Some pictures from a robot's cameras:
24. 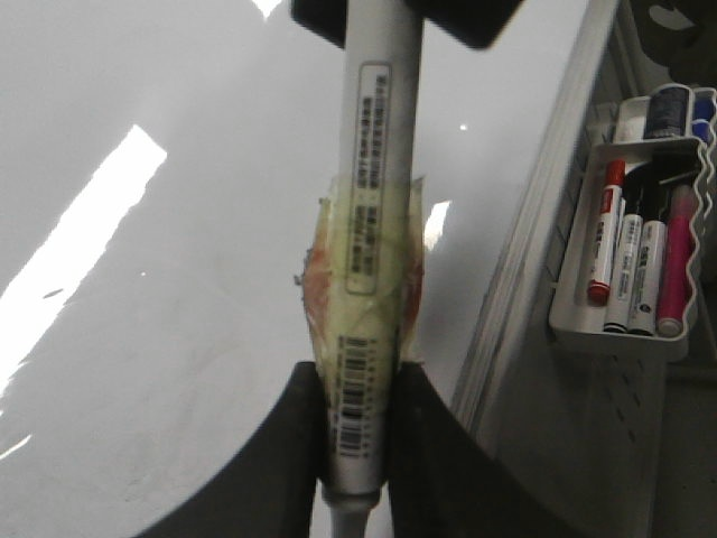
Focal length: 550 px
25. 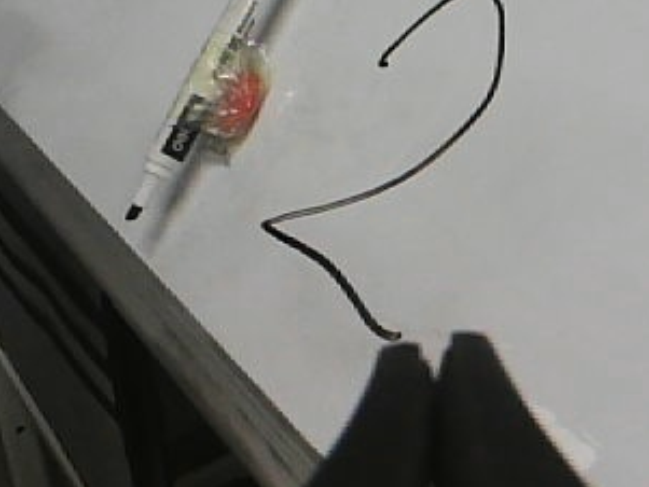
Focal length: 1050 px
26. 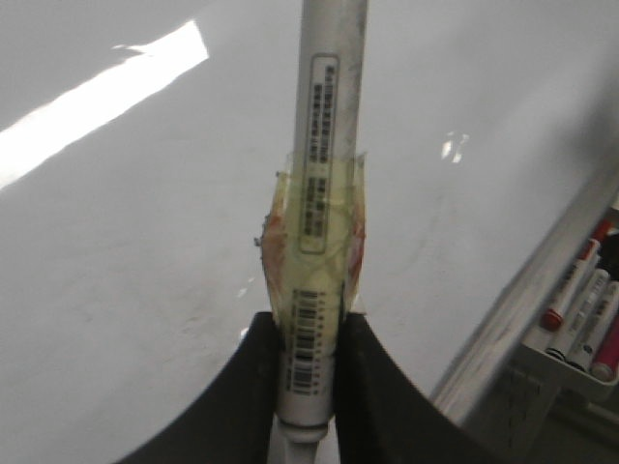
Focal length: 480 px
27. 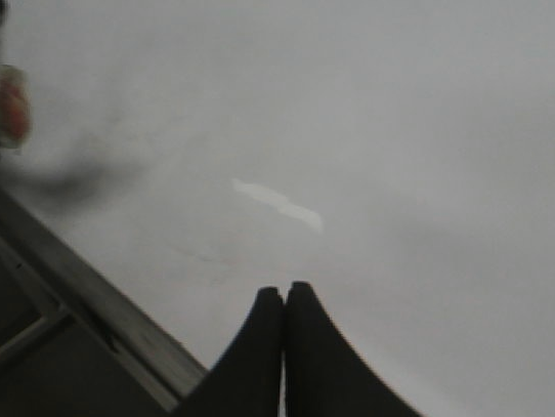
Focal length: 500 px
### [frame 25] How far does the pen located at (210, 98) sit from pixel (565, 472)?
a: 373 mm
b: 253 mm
a: 373 mm

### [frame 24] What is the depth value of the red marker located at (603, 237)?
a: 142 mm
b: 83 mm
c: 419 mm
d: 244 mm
c: 419 mm

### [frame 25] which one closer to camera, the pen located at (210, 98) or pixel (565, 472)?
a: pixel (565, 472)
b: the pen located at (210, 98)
a: pixel (565, 472)

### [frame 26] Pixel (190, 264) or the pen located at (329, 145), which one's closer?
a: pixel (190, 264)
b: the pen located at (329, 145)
b: the pen located at (329, 145)

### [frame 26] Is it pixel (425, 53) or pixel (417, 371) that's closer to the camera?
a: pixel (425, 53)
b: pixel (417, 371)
b: pixel (417, 371)

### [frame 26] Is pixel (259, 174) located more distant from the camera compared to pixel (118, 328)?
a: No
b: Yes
b: Yes

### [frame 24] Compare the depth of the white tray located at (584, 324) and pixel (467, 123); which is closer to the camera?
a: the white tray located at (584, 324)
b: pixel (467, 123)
b: pixel (467, 123)

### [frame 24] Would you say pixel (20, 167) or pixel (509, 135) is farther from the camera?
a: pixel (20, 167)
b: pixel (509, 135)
b: pixel (509, 135)

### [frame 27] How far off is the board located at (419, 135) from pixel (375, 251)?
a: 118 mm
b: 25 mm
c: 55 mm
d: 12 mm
c: 55 mm

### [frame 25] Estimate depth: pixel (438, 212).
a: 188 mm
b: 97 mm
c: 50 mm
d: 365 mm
d: 365 mm

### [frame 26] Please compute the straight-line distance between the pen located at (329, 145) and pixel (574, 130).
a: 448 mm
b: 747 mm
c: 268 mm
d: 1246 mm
c: 268 mm

